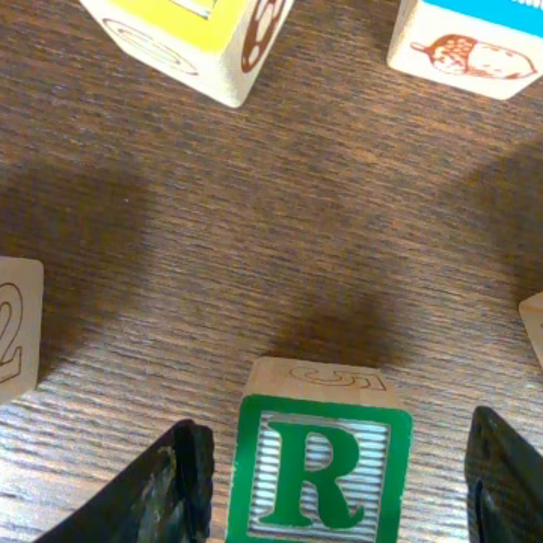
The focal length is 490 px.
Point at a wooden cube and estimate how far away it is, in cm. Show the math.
Pixel: (326, 421)
Opposite edges: (237, 448), (406, 466)
Span in the image = √((406 - 237)² + (466 - 448)²) = 170 px
True span ≈ 2.9 cm
Distance = focal length × true span / span in the image = 490 × 2.9 / 170 = 8.4 cm
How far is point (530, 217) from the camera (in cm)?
11.5
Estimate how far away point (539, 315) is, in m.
0.106
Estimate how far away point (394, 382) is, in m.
0.115
